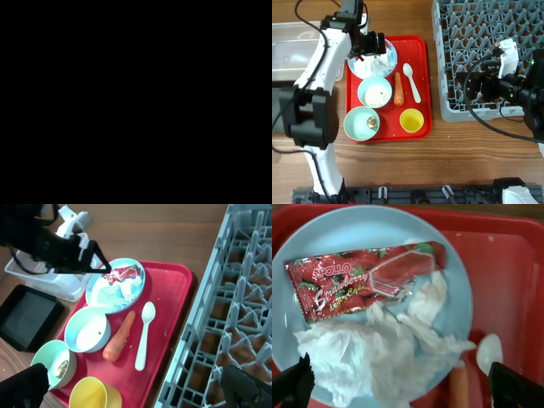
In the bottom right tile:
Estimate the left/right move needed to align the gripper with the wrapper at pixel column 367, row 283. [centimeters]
left by 3.0 centimeters

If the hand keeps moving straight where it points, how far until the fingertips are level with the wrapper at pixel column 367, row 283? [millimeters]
94 millimeters

